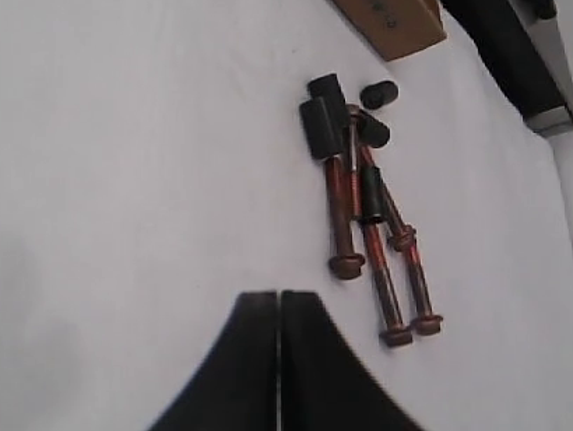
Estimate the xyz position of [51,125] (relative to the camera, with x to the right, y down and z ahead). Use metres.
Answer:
(-0.079, -0.030, 0.230)

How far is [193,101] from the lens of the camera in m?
0.303

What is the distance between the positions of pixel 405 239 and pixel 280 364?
0.345 meters

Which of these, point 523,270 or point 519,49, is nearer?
point 523,270

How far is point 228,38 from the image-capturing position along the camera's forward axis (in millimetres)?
342

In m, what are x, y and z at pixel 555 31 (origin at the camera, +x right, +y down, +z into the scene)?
(0.401, -0.274, 1.025)

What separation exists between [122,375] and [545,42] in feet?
2.757

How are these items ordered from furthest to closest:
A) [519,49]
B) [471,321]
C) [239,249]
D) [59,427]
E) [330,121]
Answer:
[519,49] → [471,321] → [330,121] → [239,249] → [59,427]

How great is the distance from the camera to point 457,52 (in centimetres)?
73.2

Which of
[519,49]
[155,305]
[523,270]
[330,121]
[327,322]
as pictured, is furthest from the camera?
[519,49]

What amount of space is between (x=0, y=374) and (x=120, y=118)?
105 mm

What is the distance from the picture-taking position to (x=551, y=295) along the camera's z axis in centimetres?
78.9

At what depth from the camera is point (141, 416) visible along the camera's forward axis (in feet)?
0.771

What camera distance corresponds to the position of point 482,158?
701mm

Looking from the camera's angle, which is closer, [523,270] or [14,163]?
[14,163]

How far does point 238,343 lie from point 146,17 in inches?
8.81

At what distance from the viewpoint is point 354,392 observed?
8.5 cm

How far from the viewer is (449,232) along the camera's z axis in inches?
21.72

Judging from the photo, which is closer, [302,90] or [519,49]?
[302,90]

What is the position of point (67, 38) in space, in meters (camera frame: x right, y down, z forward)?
(-0.080, -0.064, 0.246)

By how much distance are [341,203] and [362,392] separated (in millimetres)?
303

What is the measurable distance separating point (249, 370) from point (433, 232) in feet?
1.463

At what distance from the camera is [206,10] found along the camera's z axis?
330 millimetres
